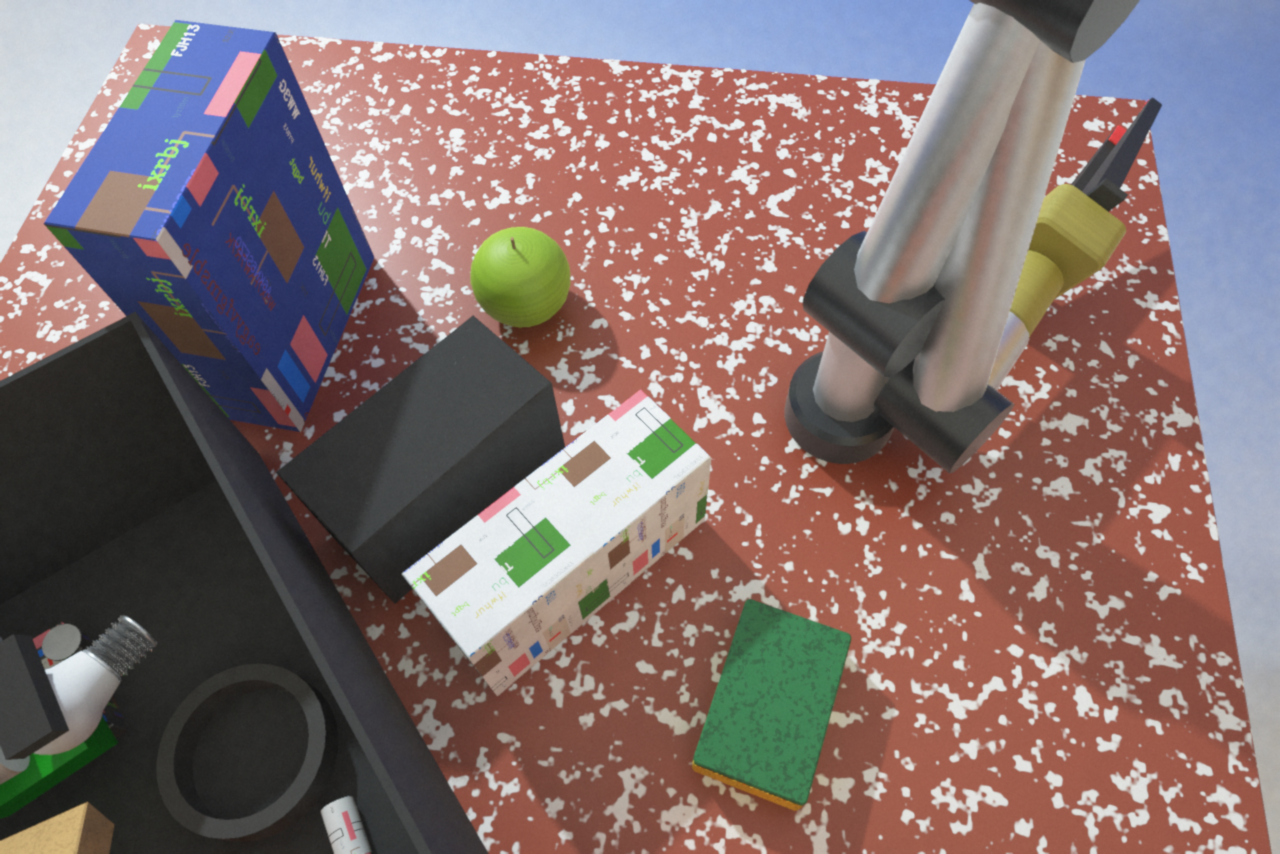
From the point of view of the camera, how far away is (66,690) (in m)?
0.46

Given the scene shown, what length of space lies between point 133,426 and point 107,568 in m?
0.12

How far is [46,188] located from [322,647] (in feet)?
1.89

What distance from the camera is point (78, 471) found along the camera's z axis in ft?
1.79

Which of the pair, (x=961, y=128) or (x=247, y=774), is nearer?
(x=961, y=128)

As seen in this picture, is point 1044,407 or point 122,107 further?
point 1044,407

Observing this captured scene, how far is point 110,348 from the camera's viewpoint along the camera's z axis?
0.49 m

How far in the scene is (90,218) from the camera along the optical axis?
1.547 feet

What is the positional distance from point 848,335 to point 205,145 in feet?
1.19

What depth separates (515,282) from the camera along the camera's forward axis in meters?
0.63

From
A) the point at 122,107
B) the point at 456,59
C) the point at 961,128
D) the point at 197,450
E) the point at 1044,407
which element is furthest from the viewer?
the point at 456,59

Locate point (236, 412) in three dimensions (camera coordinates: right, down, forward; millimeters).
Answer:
(-280, -10, 639)

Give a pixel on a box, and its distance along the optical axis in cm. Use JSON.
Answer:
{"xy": [428, 453], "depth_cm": 53.4}

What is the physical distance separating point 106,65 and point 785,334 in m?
1.62

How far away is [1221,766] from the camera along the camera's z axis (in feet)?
1.74

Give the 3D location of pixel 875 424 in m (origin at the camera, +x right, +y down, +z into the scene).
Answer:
(0.154, -0.002, 0.601)

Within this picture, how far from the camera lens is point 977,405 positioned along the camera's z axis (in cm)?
54.6

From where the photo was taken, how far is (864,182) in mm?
744

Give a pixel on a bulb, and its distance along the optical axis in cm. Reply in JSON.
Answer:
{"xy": [94, 680], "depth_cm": 47.5}
